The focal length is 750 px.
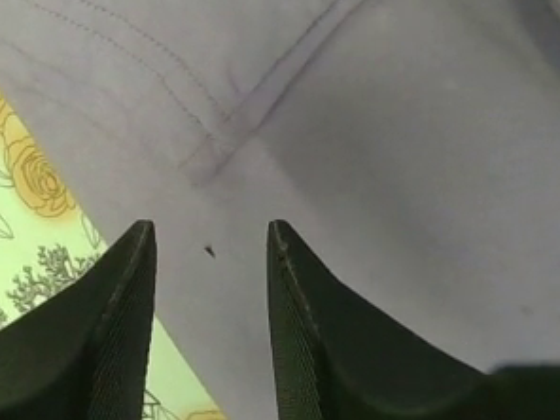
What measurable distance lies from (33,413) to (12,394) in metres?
0.011

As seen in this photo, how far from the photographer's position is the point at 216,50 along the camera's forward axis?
186mm

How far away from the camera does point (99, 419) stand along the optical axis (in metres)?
0.081

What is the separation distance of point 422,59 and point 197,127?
62 millimetres

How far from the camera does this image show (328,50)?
0.175 meters

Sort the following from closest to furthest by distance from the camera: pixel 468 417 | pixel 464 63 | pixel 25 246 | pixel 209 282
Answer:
pixel 468 417, pixel 464 63, pixel 209 282, pixel 25 246

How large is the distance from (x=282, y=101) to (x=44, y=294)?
0.366 ft

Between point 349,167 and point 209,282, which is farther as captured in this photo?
point 209,282

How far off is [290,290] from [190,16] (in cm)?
10.2

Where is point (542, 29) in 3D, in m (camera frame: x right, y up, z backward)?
(0.054, 0.037, -0.155)

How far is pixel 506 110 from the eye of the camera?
0.164 meters

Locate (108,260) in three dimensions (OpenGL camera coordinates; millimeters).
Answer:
(-27, -8, -118)

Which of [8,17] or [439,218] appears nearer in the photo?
[439,218]

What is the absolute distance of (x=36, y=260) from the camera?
0.238 metres

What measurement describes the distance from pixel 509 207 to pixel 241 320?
8.1 cm

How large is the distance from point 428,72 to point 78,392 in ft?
0.394

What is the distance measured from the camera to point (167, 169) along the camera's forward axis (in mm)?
204

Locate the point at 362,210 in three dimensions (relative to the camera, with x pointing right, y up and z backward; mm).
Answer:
(20, 0, -185)

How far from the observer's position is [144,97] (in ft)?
0.654

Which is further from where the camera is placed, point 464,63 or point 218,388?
point 218,388

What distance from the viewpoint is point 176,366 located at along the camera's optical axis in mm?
228

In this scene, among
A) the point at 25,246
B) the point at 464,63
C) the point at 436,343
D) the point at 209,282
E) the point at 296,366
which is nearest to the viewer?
the point at 296,366

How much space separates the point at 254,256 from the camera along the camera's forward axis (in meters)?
0.203
